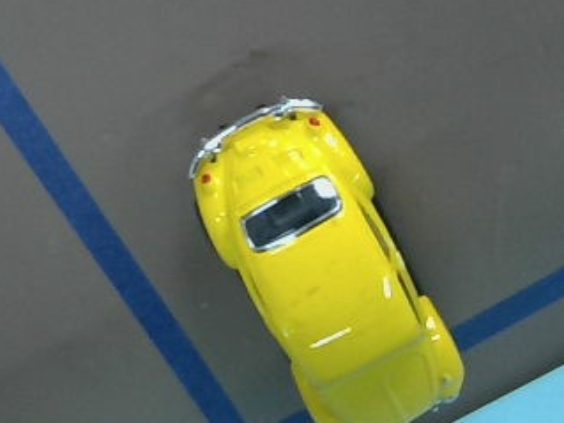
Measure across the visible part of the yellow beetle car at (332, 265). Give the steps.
Actual span: about 3.9 cm
Endpoints: (256, 305), (389, 236)
Span in the image = sqrt((389 - 256)^2 + (305 - 236)^2) = 150 px
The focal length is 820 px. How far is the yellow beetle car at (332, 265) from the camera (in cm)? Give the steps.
Depth = focal length * actual span / span in the image = 820 * 3.9 / 150 = 21.3 cm
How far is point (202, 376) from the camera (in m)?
0.255
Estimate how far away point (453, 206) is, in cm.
24.5
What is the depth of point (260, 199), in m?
0.209
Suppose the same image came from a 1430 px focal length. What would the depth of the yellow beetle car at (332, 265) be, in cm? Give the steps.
Depth = focal length * actual span / span in the image = 1430 * 3.9 / 150 = 37.2 cm
